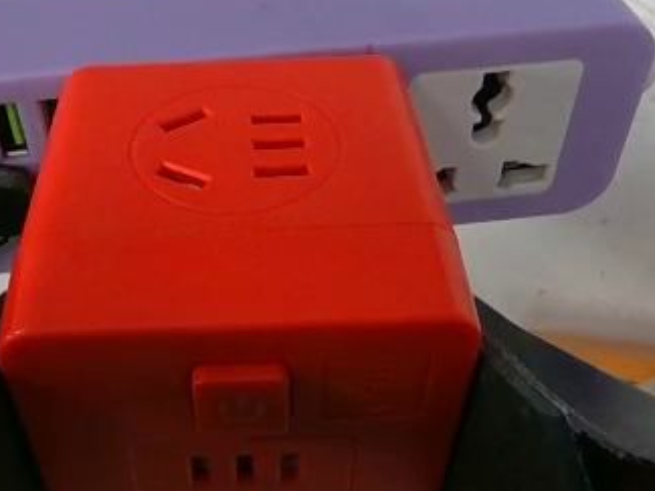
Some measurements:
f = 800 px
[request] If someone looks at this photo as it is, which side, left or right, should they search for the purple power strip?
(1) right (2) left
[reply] 2
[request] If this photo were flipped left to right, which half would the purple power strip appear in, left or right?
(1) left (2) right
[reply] 2
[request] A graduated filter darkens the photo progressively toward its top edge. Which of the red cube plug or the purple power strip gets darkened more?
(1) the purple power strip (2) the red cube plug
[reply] 1
